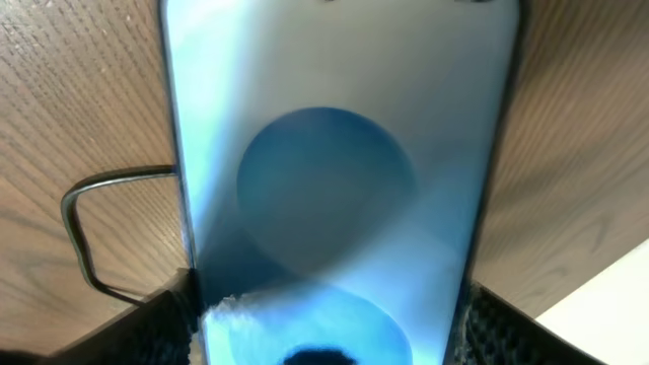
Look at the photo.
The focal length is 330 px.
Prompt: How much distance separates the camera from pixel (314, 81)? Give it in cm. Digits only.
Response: 7.1

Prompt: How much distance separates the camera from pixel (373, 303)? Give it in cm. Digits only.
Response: 9.0

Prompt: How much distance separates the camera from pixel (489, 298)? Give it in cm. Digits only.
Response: 8.0

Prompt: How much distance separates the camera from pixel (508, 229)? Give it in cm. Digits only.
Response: 30.2

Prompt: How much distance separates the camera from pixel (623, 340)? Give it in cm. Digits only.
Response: 45.9

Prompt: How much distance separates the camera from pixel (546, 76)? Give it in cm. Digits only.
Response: 16.5

